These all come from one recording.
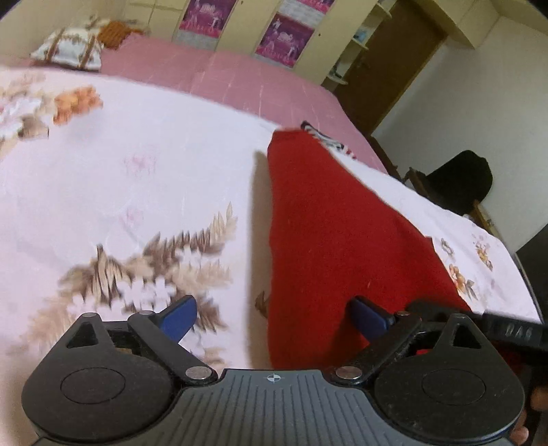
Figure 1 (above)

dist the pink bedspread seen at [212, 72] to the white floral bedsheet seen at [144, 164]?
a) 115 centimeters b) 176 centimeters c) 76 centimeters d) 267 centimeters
a) 115 centimeters
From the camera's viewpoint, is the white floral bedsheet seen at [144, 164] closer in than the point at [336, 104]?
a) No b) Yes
b) Yes
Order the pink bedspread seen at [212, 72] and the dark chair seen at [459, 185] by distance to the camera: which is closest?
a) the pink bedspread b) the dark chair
a) the pink bedspread
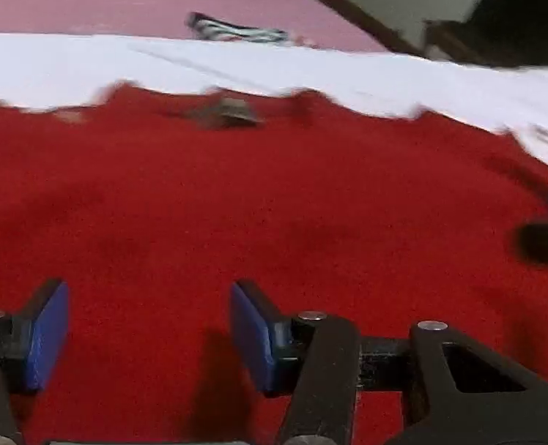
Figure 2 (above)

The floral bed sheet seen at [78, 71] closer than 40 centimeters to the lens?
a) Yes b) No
a) Yes
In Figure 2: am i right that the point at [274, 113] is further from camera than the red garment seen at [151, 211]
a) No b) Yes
b) Yes
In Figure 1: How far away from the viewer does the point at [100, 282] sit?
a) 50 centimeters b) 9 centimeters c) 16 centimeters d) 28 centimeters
c) 16 centimeters
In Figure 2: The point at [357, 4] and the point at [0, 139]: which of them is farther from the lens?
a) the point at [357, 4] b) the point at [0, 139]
a) the point at [357, 4]
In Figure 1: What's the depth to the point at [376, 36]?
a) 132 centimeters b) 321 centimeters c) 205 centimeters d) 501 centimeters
c) 205 centimeters
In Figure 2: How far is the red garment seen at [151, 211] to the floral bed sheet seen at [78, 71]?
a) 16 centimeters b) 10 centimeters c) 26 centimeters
a) 16 centimeters
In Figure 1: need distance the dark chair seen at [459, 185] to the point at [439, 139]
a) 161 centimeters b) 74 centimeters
b) 74 centimeters
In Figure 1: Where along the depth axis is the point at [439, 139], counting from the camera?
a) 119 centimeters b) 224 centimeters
b) 224 centimeters
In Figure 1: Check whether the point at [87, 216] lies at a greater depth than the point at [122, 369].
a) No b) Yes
b) Yes
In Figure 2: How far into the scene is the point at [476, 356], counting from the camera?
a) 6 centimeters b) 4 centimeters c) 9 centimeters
c) 9 centimeters
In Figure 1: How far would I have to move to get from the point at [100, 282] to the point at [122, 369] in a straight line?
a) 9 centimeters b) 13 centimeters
b) 13 centimeters
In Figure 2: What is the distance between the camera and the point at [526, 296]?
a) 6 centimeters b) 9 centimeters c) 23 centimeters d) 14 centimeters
c) 23 centimeters
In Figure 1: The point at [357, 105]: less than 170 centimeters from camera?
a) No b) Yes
a) No
